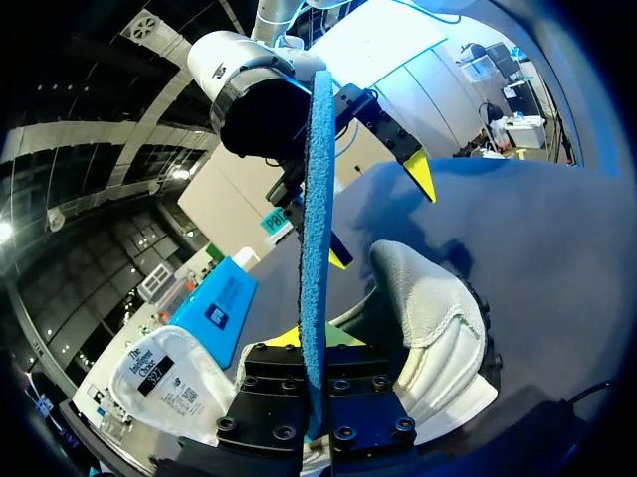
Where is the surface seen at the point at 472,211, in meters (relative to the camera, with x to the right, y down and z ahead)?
(0.206, -0.043, 0.222)

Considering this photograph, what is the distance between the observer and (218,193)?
230.2cm

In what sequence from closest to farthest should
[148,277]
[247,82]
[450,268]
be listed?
[247,82] → [450,268] → [148,277]

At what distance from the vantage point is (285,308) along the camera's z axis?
1.325 ft

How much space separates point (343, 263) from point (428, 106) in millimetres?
2385

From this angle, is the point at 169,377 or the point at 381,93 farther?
the point at 381,93

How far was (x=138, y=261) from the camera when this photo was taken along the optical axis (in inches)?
204.04

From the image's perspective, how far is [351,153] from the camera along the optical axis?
1.92 m

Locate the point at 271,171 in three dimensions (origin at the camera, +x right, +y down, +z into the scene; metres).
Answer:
(-0.501, -0.789, 2.176)

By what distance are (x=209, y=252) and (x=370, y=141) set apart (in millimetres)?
5600

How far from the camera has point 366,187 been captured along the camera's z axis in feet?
2.22

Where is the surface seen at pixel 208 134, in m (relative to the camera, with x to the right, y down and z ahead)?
(-3.385, -3.398, 5.301)

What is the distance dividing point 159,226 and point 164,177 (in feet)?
5.95

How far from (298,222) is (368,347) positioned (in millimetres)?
128

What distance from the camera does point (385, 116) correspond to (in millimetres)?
131

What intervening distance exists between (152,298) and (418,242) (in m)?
3.29

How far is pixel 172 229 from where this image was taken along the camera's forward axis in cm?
616.6

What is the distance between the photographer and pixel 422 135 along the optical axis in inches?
70.76

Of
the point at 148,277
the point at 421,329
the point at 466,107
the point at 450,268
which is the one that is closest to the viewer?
the point at 421,329

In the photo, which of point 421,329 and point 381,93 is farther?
point 381,93

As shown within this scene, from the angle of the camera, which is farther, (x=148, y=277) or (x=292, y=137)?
(x=148, y=277)

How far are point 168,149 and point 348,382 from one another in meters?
7.16

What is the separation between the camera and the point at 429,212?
302 mm
